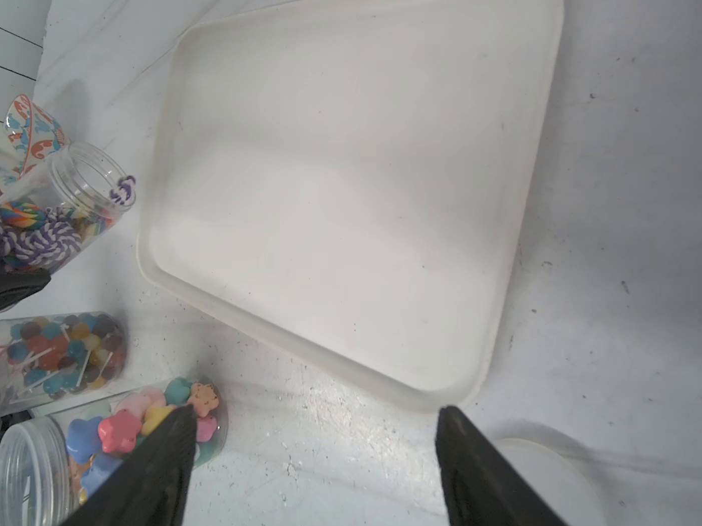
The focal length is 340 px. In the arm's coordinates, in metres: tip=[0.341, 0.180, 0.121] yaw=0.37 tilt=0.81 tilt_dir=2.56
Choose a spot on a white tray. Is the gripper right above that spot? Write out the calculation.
White tray: at (341, 165)
Going straight down, the gripper lands at: (417, 362)
Error right in the picture ≈ -0.043 m
Error up in the picture ≈ 0.111 m
Picture right, in the arm's axes = (cos(yaw), sin(yaw)) = (cos(0.37), sin(0.37)) = (0.932, 0.362)
Picture up, in the arm's axes = (-sin(yaw), cos(yaw)) = (-0.362, 0.932)
Move = error right × picture right + error up × picture up = -0.043 × (0.932, 0.362) + 0.111 × (-0.362, 0.932) = (-0.080, 0.088) m
New position = tip + move = (0.341, 0.180) + (-0.080, 0.088) = (0.261, 0.268) m
Distance to move = √((-0.080)² + 0.088²) = 0.119 m
Lined up (within 0.02 m)? 0.119 ≥ 0.02, so no
